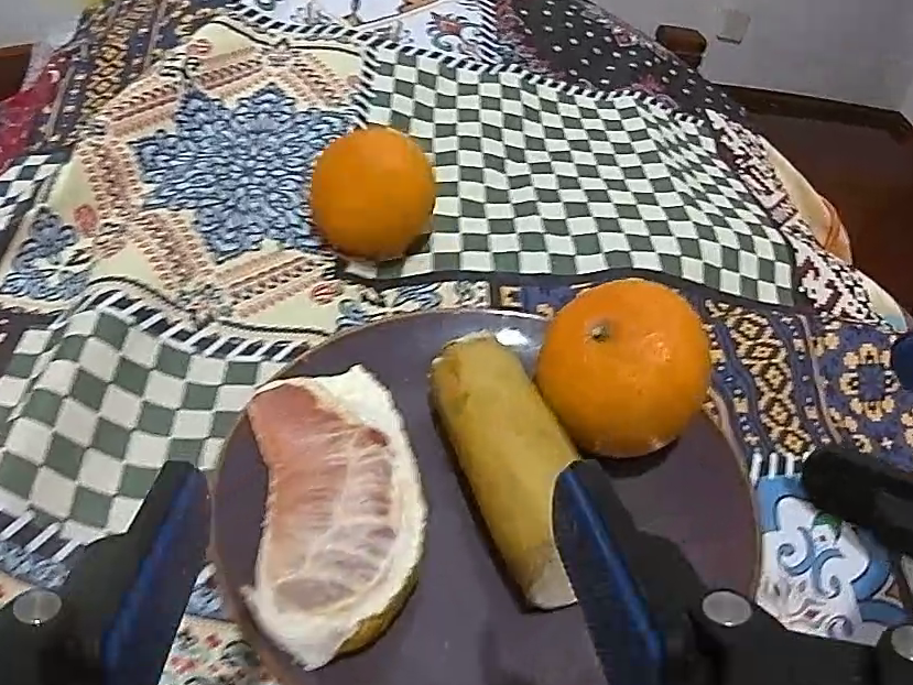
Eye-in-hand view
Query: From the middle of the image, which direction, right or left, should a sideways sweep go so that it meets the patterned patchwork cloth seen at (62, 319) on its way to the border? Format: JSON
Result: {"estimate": "left"}
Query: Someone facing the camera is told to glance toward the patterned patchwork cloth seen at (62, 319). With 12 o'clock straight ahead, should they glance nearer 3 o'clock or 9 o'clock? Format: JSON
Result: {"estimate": "3 o'clock"}
